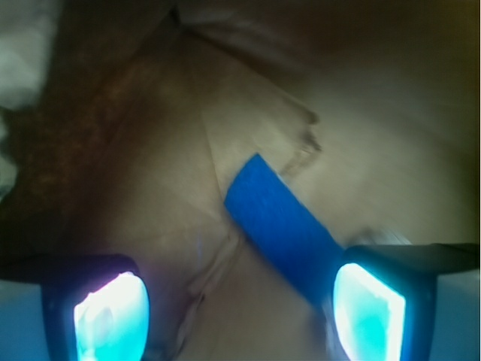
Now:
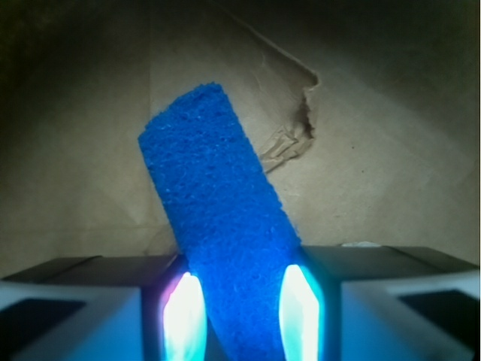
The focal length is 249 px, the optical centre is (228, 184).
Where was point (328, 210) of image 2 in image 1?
[332, 193]
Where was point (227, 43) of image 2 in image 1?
[253, 93]
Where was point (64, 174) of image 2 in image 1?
[162, 198]
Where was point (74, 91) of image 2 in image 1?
[152, 140]
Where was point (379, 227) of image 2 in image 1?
[364, 198]
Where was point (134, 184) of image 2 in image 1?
[211, 197]
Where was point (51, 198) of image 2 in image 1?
[157, 215]
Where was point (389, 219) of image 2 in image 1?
[369, 193]
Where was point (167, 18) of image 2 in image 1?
[206, 76]
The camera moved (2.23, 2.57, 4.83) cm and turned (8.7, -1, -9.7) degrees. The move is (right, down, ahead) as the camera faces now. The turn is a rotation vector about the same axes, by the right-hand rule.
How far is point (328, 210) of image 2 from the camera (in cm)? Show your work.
Match in image 1: (332, 193)
Lens distortion: small
Corrected for the turn = (332, 193) rotated by (-8.7, 1, 9.7) degrees = (333, 250)
Parallax in y = 250 − 210 = 40 px
Pixels from centre = 250 − 184 = 66 px
Depth = (focal length × move down − pixels from centre × move ahead) / parallax = (249 × 2.57 − 66 × 4.83) / 40 = (639.93 − 318.78) / 40 = 321.15 / 40 = 8.0 cm
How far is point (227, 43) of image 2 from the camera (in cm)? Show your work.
Match in image 1: (253, 93)
Lens distortion: small
Corrected for the turn = (253, 93) rotated by (-8.7, 1, 9.7) degrees = (268, 139)
Parallax in y = 139 − 43 = 96 px
Pixels from centre = 139 − 184 = -45 px
Depth = (focal length × move down − pixels from centre × move ahead) / parallax = (249 × 2.57 − (-45) × 4.83) / 96 = (639.93 − (-217.35)) / 96 = 857.28 / 96 = 8.9 cm
